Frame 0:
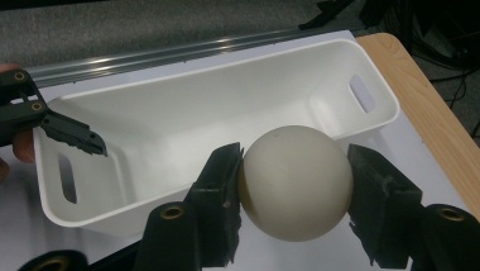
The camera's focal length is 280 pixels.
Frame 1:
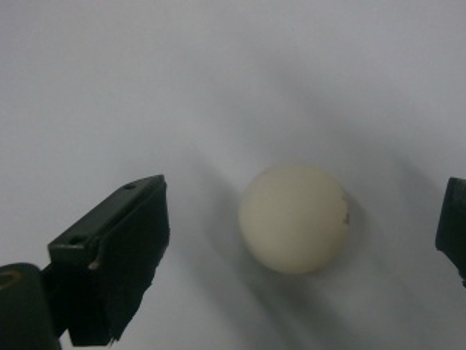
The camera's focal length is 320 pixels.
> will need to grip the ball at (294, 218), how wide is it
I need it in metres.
0.039
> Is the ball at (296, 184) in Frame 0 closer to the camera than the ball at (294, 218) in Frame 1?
yep
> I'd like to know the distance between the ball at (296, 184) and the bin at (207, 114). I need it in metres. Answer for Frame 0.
0.221
